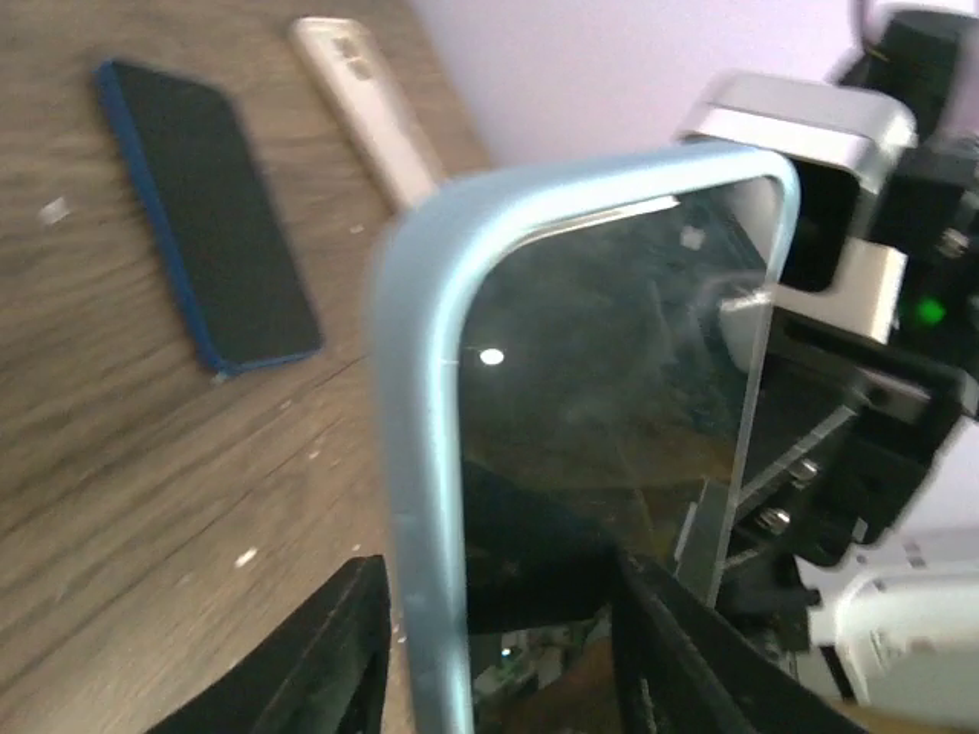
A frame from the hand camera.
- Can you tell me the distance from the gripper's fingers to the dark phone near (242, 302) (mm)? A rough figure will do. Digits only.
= 226
